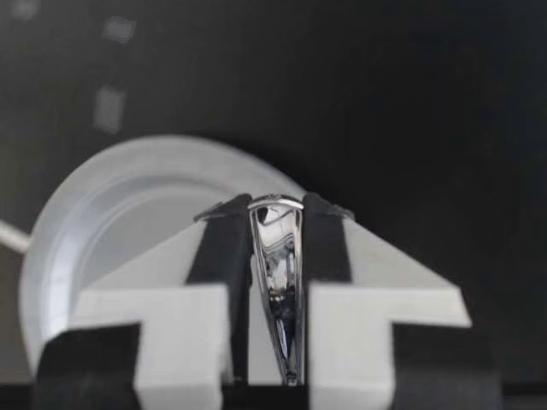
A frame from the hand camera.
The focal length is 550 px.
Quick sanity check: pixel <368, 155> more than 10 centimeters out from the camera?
Yep

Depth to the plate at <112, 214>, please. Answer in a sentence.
The camera sees the plate at <112, 214> at a depth of 33.5 centimeters.

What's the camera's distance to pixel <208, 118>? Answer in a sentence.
The photo places pixel <208, 118> at a depth of 29.4 centimeters.

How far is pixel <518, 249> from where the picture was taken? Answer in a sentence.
The depth at pixel <518, 249> is 23.0 centimeters.

